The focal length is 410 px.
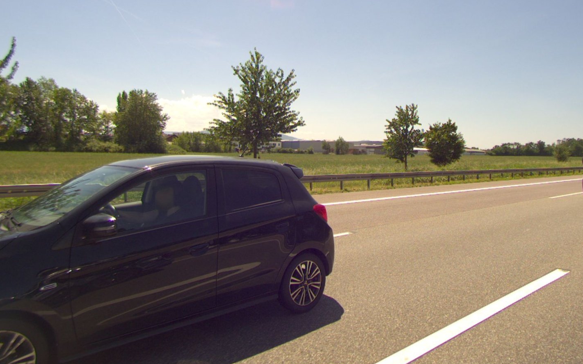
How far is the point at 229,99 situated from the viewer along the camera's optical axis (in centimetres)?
2233

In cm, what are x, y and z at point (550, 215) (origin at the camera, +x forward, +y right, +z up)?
(1043, 663, -82)

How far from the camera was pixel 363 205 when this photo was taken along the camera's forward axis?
12.6 m

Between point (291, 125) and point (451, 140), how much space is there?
719 inches

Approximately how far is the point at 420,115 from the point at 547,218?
75.2 ft

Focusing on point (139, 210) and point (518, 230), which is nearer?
point (139, 210)

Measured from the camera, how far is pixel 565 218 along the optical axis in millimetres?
9911

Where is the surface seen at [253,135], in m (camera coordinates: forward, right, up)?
(23.05, -2.16, 2.53)

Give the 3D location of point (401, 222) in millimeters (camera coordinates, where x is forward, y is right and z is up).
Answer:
(9364, 2521, -880)

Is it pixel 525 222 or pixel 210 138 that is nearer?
pixel 525 222

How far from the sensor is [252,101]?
2195 cm

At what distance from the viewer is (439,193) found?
1688 cm

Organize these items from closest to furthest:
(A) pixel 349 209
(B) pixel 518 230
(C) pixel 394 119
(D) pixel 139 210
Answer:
(D) pixel 139 210 → (B) pixel 518 230 → (A) pixel 349 209 → (C) pixel 394 119

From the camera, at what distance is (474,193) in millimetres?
16716

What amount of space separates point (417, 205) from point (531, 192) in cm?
822

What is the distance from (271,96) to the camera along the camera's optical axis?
74.0 feet

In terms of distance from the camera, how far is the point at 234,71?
899 inches

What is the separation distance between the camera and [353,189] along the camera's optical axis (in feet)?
60.9

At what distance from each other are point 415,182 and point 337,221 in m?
14.9

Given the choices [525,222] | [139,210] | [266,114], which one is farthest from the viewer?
[266,114]

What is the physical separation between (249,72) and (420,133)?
14889 millimetres

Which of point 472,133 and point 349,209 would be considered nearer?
point 349,209

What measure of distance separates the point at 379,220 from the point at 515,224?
9.65ft
